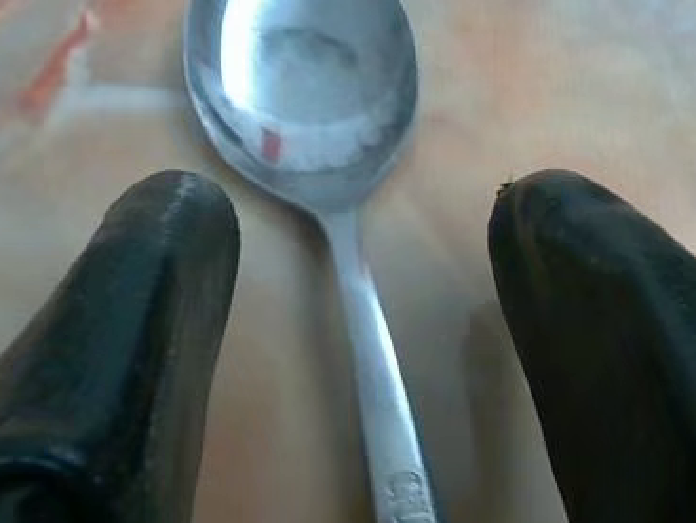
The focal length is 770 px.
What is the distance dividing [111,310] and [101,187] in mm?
81

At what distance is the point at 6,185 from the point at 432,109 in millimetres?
80

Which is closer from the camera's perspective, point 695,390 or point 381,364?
point 695,390

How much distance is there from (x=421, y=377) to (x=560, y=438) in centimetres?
2.8

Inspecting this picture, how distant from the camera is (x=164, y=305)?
6.7 centimetres

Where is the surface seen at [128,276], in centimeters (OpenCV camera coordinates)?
(-2.0, 0.1, 6.8)

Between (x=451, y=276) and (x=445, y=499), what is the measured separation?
3.7 centimetres

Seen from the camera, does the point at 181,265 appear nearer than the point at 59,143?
Yes

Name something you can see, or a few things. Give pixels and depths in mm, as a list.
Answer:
- spoon [310,58]: 133 mm

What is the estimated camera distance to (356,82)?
0.439 feet

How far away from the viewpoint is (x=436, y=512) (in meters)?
0.092

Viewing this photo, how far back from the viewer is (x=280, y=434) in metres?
0.106

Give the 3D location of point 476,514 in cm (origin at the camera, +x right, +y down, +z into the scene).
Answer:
(1.6, 3.2, 9.6)

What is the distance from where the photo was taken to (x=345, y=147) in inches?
5.09

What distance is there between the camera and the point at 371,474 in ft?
0.319

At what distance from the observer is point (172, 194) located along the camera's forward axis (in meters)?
0.090

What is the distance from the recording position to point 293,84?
0.434ft

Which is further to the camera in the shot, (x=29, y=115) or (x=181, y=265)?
(x=29, y=115)
